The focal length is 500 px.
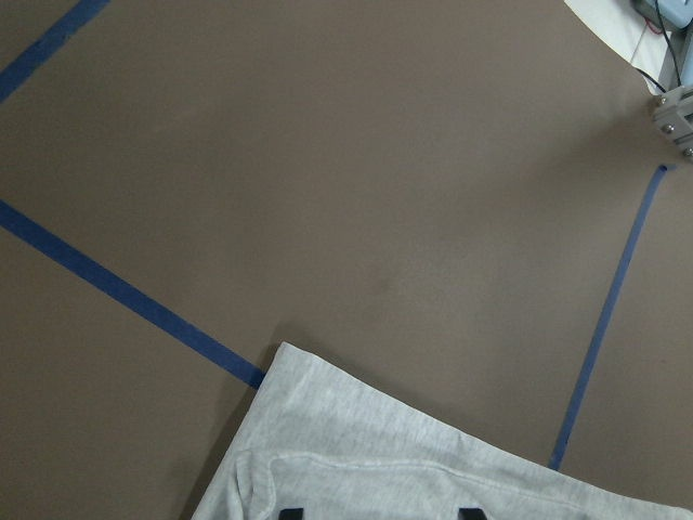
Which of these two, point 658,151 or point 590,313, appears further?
point 658,151

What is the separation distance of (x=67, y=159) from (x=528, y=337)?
308 mm

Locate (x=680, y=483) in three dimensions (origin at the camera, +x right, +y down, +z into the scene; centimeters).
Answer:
(26.7, 17.7, 40.0)

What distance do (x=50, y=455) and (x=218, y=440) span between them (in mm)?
76

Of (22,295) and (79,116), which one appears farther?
(79,116)

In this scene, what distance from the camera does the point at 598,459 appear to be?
14.51 inches

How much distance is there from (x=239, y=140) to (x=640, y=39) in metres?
0.608

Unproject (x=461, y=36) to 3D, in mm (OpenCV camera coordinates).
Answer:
(86, -169, 375)

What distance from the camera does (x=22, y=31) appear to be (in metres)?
0.251

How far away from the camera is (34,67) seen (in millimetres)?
251

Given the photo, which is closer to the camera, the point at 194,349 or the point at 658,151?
the point at 194,349

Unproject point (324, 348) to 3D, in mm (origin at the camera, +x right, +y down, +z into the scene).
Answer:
(-13, 50, 293)

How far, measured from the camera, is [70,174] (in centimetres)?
25.0

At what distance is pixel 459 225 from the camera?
0.347 m

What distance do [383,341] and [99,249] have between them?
0.167m

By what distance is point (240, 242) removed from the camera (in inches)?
11.07

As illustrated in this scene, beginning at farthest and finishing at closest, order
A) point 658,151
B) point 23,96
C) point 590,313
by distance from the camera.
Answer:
point 658,151 > point 590,313 > point 23,96

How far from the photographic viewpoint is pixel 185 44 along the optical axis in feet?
0.938

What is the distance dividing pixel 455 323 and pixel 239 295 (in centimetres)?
14.4

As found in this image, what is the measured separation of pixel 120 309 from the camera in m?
0.250

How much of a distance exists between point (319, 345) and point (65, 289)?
0.134 metres

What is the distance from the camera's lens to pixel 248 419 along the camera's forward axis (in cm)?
26.4

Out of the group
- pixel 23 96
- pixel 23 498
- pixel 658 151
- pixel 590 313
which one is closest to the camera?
pixel 23 498
